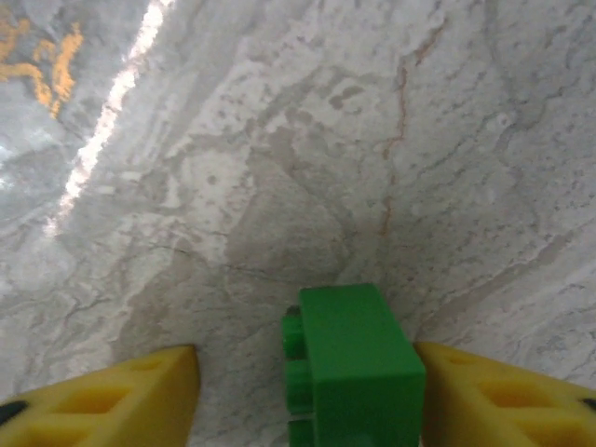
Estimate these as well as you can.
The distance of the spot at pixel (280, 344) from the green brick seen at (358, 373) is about 3 centimetres.
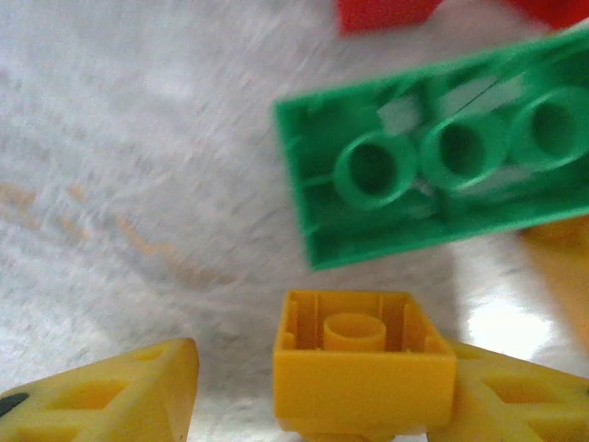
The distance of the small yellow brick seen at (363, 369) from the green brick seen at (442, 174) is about 4 centimetres.
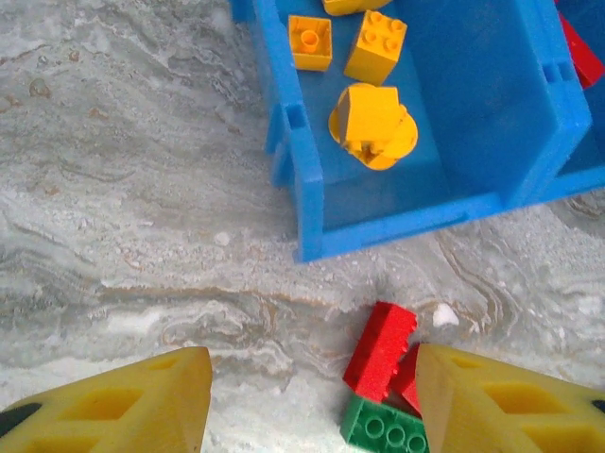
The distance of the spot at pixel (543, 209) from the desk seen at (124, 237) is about 33 centimetres.
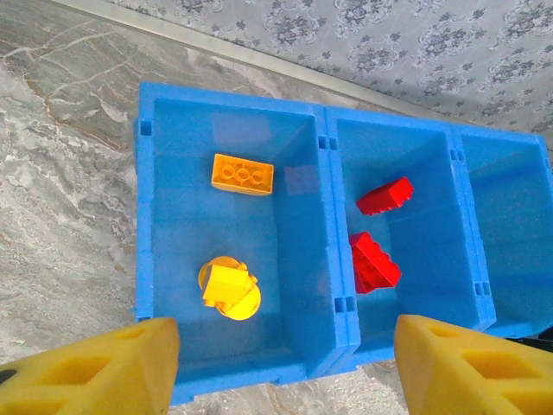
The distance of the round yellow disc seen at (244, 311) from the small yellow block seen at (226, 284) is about 5 centimetres.
